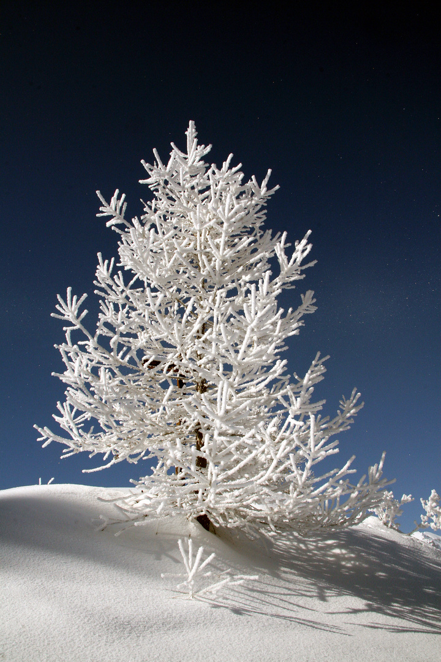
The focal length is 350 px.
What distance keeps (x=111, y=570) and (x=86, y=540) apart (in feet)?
2.34

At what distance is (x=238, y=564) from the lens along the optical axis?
4.28 meters

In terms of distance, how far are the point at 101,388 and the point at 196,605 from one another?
95.6 inches

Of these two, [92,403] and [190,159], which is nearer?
[92,403]

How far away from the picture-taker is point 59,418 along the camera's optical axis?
5.00 metres

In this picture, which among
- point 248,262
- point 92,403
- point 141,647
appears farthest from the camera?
point 248,262

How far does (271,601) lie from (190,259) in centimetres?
497

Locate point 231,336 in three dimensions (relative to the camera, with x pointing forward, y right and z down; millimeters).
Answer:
(3494, 113, 58)

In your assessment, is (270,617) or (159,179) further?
(159,179)

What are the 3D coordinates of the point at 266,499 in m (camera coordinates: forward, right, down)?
(4.04, 0.52, 1.94)

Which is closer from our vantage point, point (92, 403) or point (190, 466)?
point (190, 466)

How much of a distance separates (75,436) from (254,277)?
3471mm

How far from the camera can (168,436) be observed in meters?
5.00

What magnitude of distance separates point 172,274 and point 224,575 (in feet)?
12.9

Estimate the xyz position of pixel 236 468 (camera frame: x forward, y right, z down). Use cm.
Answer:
(301, 13, 118)

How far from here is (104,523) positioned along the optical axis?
4.53 meters

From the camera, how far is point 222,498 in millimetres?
3904

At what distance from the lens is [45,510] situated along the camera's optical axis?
15.1 ft

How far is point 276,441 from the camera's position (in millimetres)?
4121

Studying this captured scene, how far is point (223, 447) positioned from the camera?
4.81m

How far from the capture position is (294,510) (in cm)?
409

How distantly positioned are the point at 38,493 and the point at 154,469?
2.04 meters

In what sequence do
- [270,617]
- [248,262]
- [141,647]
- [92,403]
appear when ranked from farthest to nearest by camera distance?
[248,262]
[92,403]
[270,617]
[141,647]
